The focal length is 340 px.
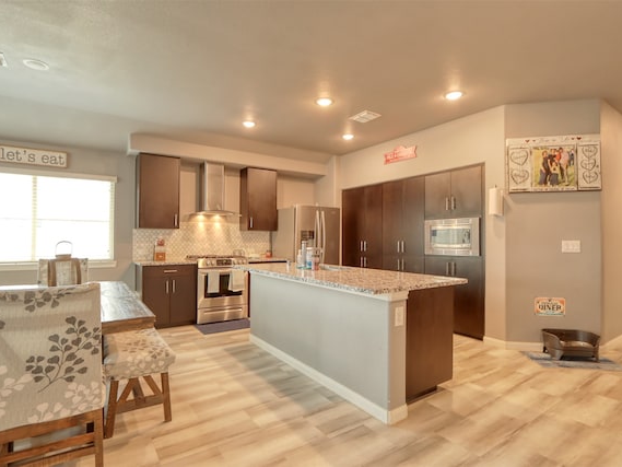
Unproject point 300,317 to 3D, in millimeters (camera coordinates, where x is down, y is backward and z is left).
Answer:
(795, -3192, 104)

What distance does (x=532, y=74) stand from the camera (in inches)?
120

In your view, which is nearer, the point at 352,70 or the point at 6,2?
the point at 6,2

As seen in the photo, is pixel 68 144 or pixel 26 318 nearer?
pixel 26 318

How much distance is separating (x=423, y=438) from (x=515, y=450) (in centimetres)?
50

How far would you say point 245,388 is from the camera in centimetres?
276

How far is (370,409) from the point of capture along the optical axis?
2370 mm

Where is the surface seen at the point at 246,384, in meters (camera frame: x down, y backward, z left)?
(1.27, -2.84, 0.54)

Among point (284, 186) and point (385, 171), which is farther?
point (284, 186)

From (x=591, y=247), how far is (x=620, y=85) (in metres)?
1.61

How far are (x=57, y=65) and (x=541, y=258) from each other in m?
5.04

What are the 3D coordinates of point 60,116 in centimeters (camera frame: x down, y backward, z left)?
(-135, -392, 290)

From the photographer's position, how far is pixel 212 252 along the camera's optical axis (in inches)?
223

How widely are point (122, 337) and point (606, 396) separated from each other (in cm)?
367

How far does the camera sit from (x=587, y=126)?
11.8ft

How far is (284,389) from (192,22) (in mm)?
2813

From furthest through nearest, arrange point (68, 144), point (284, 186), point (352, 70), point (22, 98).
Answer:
point (284, 186) > point (68, 144) > point (22, 98) > point (352, 70)

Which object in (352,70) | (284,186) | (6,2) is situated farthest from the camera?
(284,186)

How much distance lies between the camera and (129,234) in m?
5.11

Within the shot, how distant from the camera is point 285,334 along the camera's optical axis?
134 inches

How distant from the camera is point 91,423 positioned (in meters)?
2.00

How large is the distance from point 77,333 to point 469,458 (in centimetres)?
217

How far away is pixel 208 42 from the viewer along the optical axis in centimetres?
255
